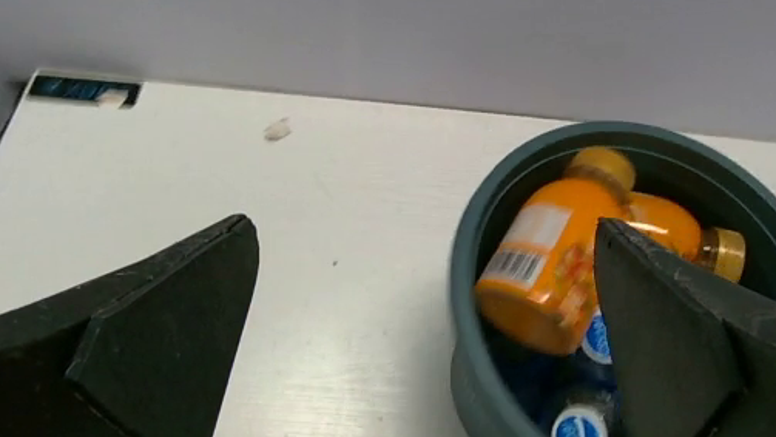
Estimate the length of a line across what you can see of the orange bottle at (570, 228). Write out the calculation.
Real span: about 12.4 cm
Endpoints: (515, 338), (610, 149)
Apparent span = sqrt((610 - 515)^2 + (338 - 149)^2) = 212 px
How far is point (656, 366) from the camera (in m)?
0.10
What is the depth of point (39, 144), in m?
0.60
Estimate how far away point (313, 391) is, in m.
0.52
